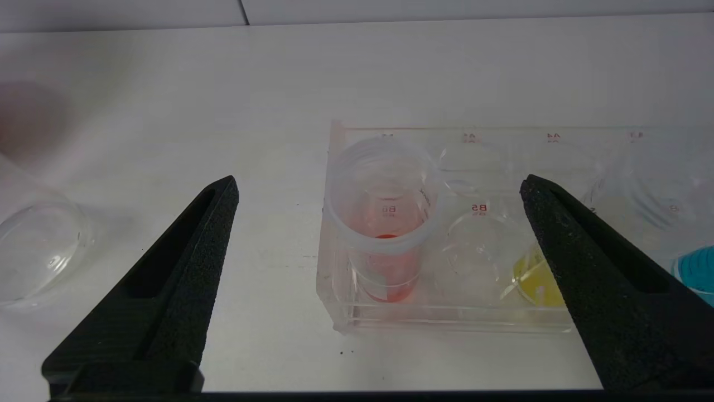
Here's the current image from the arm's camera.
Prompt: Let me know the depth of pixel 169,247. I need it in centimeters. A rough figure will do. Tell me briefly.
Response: Pixel 169,247 appears at a camera distance of 9 centimeters.

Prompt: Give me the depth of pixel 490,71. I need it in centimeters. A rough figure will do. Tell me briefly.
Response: From the viewpoint of this photo, pixel 490,71 is 28 centimeters away.

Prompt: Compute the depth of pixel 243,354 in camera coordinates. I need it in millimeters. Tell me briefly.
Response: Measured from the camera, pixel 243,354 is 194 millimeters away.

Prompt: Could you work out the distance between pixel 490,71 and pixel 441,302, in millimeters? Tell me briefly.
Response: distance from pixel 490,71 to pixel 441,302 is roughly 190 millimeters

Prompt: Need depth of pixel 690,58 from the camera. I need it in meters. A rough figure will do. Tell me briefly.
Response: In camera coordinates, pixel 690,58 has a depth of 0.28 meters.

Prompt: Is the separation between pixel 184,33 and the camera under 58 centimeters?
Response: Yes.

